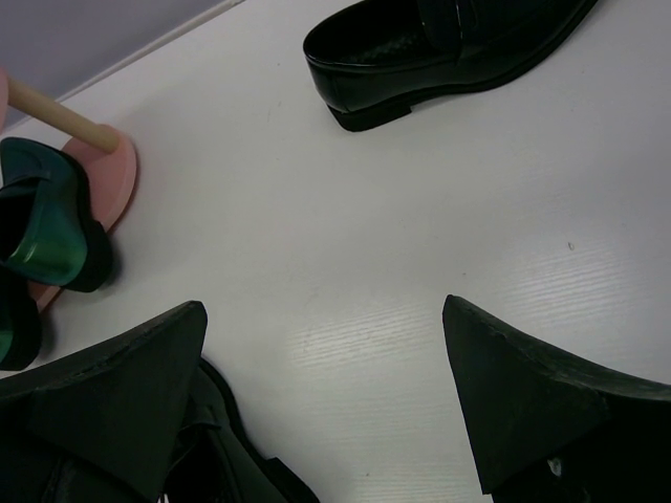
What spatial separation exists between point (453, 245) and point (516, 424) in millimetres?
311

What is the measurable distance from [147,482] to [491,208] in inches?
13.91

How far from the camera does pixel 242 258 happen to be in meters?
0.482

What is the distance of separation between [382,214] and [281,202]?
0.124 m

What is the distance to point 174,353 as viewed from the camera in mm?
120

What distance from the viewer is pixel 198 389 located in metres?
0.421

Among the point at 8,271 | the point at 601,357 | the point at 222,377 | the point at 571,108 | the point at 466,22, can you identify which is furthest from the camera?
the point at 8,271

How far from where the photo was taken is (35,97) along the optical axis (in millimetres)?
482

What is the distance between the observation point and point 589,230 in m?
0.347

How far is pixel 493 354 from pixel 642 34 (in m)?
0.416

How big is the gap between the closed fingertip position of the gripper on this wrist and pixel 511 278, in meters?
0.266

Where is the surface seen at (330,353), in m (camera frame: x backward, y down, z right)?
(-0.413, 0.099, -0.007)

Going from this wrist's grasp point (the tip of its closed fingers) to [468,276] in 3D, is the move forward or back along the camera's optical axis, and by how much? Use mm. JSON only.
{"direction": "forward", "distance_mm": 229}

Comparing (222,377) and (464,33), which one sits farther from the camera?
(222,377)

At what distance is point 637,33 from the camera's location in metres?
0.367

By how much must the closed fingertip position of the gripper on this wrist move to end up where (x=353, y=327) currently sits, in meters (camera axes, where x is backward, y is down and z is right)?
(-0.261, 0.053, 0.021)

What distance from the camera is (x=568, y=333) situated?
13.22 inches

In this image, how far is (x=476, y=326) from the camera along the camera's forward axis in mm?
114

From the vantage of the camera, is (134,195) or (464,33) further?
(134,195)

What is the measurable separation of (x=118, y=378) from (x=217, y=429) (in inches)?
12.64

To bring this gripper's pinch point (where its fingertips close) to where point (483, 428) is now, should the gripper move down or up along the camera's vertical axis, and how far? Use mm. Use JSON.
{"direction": "down", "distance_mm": 28}

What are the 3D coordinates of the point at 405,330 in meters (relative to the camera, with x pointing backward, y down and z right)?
(-0.389, 0.072, 0.063)

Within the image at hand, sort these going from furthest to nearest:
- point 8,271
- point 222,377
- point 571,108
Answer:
point 8,271 → point 222,377 → point 571,108

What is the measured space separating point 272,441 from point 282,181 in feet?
0.927

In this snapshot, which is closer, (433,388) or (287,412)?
(433,388)

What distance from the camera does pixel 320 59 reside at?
384 millimetres

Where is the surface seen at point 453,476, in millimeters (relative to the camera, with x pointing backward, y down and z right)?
(-345, 187, 97)
